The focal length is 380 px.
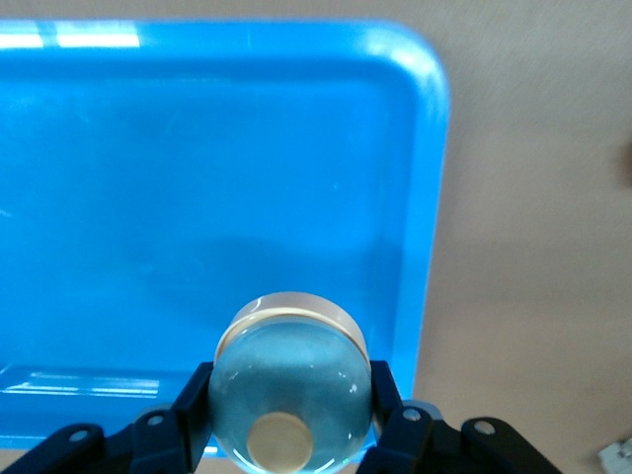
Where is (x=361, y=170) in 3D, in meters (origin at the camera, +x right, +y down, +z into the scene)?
(0.024, -0.037, 0.207)

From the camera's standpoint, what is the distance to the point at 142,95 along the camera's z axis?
7.86 inches

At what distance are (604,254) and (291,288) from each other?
18.9cm

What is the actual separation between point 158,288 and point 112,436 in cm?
14.2

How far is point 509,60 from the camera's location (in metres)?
0.188

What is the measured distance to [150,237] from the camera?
231 mm

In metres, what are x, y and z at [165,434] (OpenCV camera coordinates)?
(-0.042, 0.054, 0.105)

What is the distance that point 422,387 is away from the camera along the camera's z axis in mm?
272

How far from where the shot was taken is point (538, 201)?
0.215 metres

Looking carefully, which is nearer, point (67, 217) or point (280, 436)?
point (280, 436)

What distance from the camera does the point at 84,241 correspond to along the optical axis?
234mm

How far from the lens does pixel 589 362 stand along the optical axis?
25.7cm

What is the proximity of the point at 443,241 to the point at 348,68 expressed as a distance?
11.2 centimetres

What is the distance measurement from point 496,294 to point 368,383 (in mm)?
144

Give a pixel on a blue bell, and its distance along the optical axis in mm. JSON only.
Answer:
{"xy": [292, 389], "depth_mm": 117}

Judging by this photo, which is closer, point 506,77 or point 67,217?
point 506,77

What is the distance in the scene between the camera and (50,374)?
0.277 meters

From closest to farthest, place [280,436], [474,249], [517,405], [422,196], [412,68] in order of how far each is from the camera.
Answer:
[280,436]
[412,68]
[422,196]
[474,249]
[517,405]
